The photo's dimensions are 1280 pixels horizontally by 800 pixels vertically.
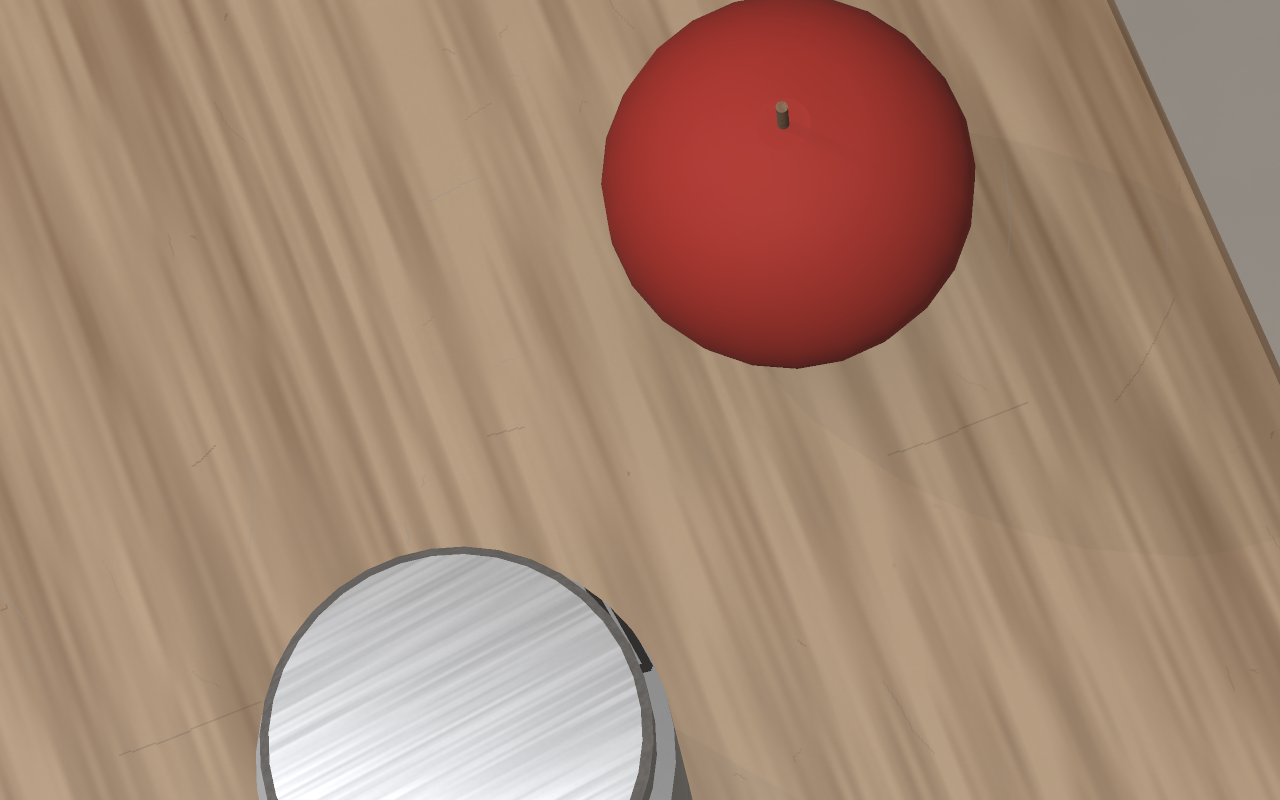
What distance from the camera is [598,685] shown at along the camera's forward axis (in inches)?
34.14

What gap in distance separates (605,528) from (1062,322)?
110mm

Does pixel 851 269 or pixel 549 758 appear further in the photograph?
pixel 851 269

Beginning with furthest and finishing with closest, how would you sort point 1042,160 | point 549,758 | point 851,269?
1. point 1042,160
2. point 851,269
3. point 549,758

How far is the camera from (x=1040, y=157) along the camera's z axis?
39.95 inches

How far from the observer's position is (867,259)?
946 mm

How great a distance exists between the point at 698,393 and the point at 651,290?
0.046m

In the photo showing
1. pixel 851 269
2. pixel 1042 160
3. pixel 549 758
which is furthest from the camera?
pixel 1042 160

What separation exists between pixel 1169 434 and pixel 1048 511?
1.25 inches

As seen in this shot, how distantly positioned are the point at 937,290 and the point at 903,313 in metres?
0.013

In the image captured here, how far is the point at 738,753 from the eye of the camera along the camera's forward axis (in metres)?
0.981

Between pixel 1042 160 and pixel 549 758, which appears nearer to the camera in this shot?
pixel 549 758

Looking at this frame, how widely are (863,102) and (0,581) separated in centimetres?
22.0

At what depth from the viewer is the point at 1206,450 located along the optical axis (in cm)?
99.4

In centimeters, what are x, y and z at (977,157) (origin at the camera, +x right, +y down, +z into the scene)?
(7.5, -5.4, 101.6)

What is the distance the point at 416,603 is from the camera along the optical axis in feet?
2.867

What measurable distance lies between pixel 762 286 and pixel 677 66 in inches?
2.00

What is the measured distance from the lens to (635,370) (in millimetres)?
1007

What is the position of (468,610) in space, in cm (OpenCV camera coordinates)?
(-3.3, 4.0, 87.3)

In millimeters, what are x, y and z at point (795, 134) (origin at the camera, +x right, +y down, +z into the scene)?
(32, -55, 942)

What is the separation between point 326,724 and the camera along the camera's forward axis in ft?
2.848

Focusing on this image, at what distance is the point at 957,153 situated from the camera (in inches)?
37.77
